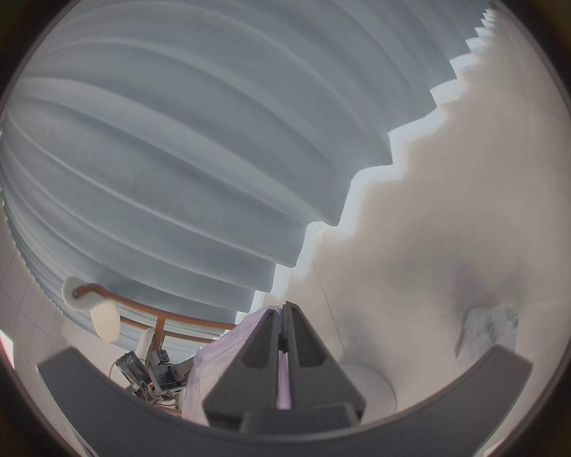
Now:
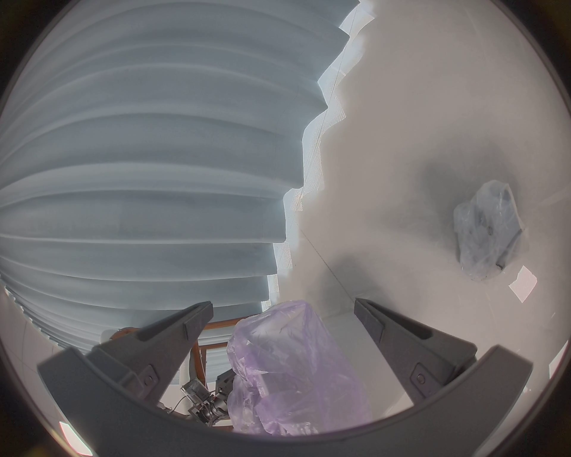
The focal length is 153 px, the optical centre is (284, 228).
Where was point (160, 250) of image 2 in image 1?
[162, 224]
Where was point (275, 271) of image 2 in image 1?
[267, 290]
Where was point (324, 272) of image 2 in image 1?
[324, 314]
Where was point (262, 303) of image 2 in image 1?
[238, 313]
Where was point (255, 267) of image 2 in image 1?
[250, 279]
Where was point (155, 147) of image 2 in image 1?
[212, 120]
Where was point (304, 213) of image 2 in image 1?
[323, 249]
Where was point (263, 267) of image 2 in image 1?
[258, 282]
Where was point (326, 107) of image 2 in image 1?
[390, 162]
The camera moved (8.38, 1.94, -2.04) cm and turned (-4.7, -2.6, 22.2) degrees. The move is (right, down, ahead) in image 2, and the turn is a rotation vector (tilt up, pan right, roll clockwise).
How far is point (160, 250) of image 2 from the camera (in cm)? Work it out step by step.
In image 1: (162, 224)
Lens distortion: too large to triangulate
Estimated depth ≈ 43.3 cm
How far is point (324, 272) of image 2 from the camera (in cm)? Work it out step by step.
In image 1: (324, 314)
Lens distortion: too large to triangulate
Estimated depth ≈ 38.4 cm
